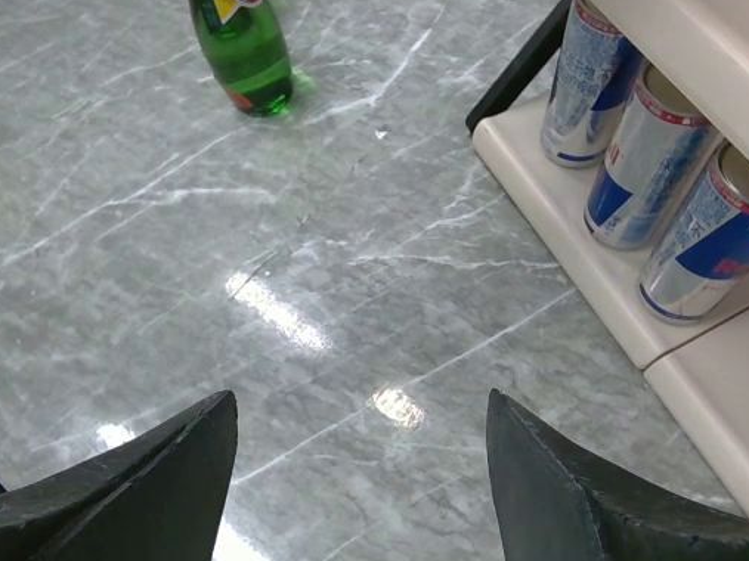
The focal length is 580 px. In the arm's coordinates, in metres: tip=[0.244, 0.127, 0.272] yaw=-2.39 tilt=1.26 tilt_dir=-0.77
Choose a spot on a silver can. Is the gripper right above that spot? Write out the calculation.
Silver can: pixel (599, 62)
Spot straight below the gripper: (427, 506)
Error right in the image ~ 0.120 m
Error up in the image ~ 0.245 m
Image right, in the arm's axes = (cos(yaw), sin(yaw)) = (cos(-2.39), sin(-2.39)) = (-0.731, -0.683)
Image up, in the arm's axes = (-sin(yaw), cos(yaw)) = (0.683, -0.731)
Move = error right * image right + error up * image up = 0.120 * (-0.731, -0.683) + 0.245 * (0.683, -0.731) = (0.080, -0.261) m
Goal = tip + move = (0.244, 0.127) + (0.080, -0.261) = (0.324, -0.134) m
Length of the move = sqrt(0.080**2 + (-0.261)**2) = 0.273 m
Lined up (within 0.02 m)? 0.273 >= 0.02, so no
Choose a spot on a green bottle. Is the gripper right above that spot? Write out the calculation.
Green bottle: pixel (235, 18)
Spot straight below the gripper: (427, 506)
Error right in the image ~ -0.130 m
Error up in the image ~ 0.349 m
Image right, in the arm's axes = (cos(yaw), sin(yaw)) = (cos(-2.39), sin(-2.39)) = (-0.731, -0.683)
Image up, in the arm's axes = (-sin(yaw), cos(yaw)) = (0.683, -0.731)
Move = error right * image right + error up * image up = -0.130 * (-0.731, -0.683) + 0.349 * (0.683, -0.731) = (0.333, -0.166) m
Goal = tip + move = (0.244, 0.127) + (0.333, -0.166) = (0.577, -0.039) m
Length of the move = sqrt(0.333**2 + (-0.166)**2) = 0.372 m
Lined up (within 0.02 m)? 0.372 >= 0.02, so no
